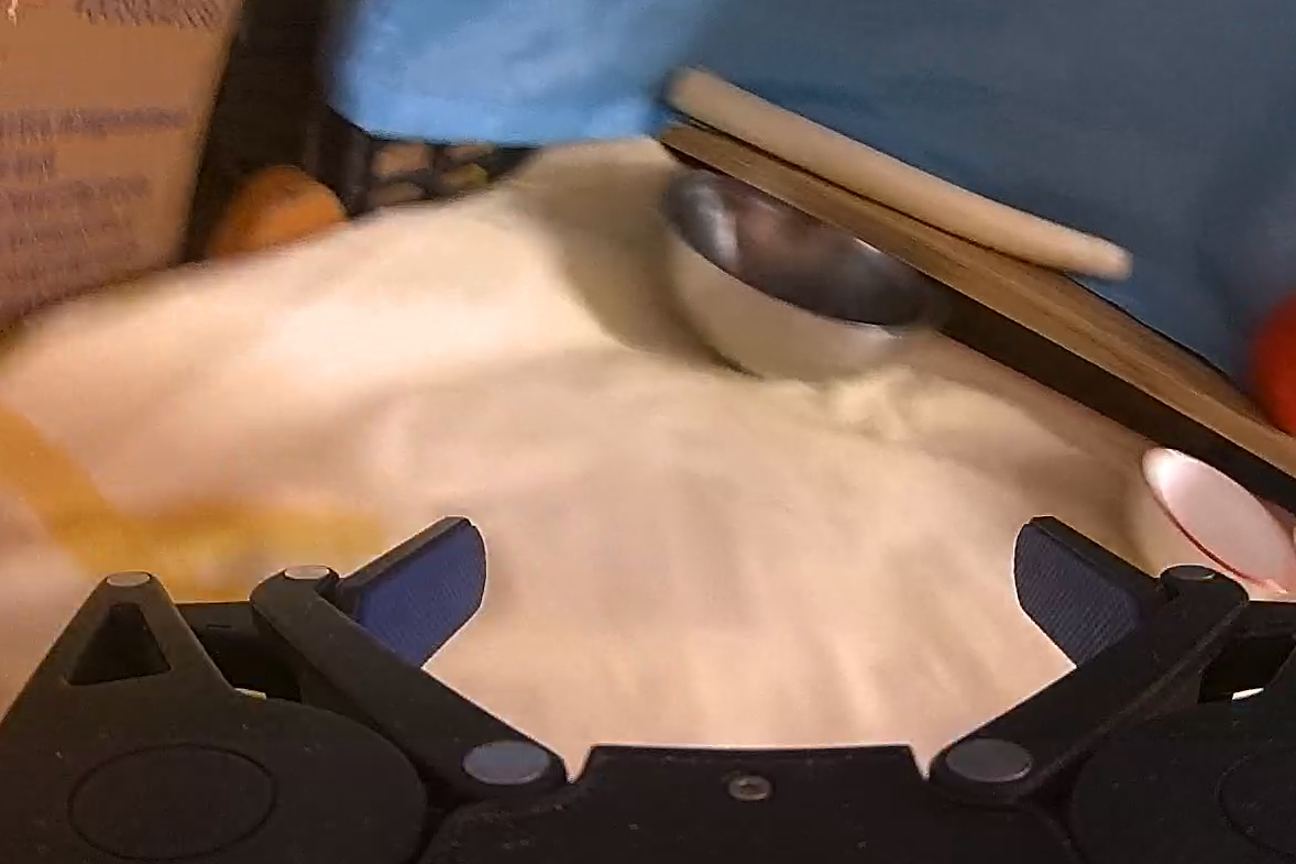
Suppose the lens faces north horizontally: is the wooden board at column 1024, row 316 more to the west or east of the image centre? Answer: East.
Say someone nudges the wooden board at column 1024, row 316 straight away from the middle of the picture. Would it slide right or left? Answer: Right.
